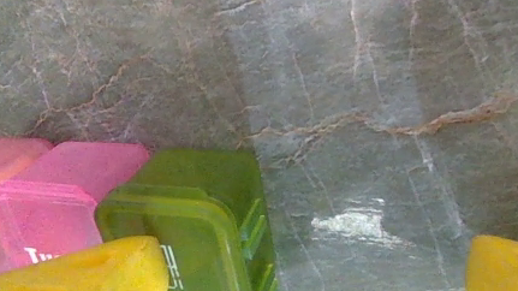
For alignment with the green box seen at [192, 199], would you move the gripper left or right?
left
